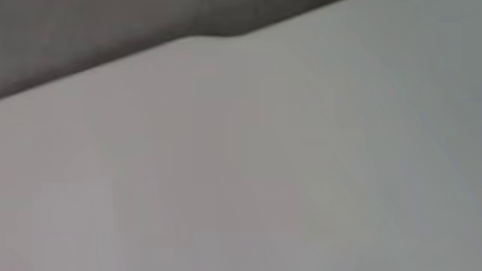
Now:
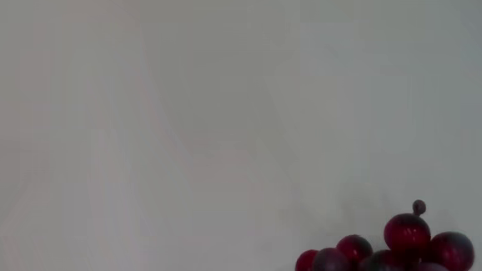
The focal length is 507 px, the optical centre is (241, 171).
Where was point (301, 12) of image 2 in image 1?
[266, 140]
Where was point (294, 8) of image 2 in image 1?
[260, 137]
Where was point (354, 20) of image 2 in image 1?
[311, 146]
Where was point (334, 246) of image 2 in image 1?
out of view
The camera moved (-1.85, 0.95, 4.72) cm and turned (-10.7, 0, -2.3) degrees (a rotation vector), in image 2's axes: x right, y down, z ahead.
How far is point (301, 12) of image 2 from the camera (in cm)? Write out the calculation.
Match in image 1: (266, 140)
Lens distortion: small
Without the rotation = (266, 140) rotated by (10.7, 0, 2.3) degrees = (270, 44)
Shift in y = 44 - 12 = 32 px
Pixels from centre = 44 - 171 = -127 px
Depth = (focal length × move down - pixels from centre × move ahead) / shift = (507 × 0.95 - (-127) × 4.72) / 32 = (481.65 - (-599.44)) / 32 = 1081.09 / 32 = 33.8 cm
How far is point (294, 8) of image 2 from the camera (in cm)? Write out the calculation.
Match in image 1: (260, 137)
Lens distortion: small
Without the rotation = (260, 137) rotated by (10.7, 0, 2.3) degrees = (264, 40)
Shift in y = 40 - 8 = 32 px
Pixels from centre = 40 - 171 = -131 px
Depth = (focal length × move down - pixels from centre × move ahead) / shift = (507 × 0.95 - (-131) × 4.72) / 32 = (481.65 - (-618.32)) / 32 = 1099.97 / 32 = 34.4 cm
